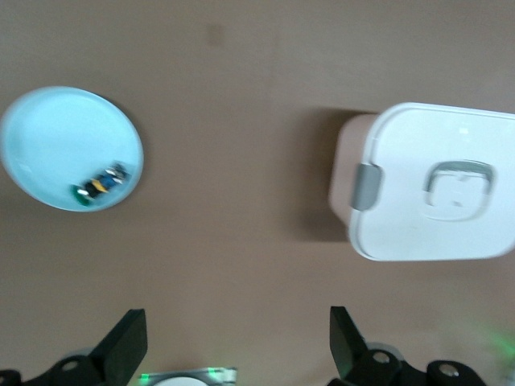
Q: Based on the hand-eye camera, up or down to aim at the box at pixel (434, 183)?
A: up
Q: Tell me the distance between the camera and the box at pixel (434, 183).
A: 0.449 m
Q: Is the box at pixel (434, 183) found on the right side of the jaws from the camera's view? Yes or no?
A: yes
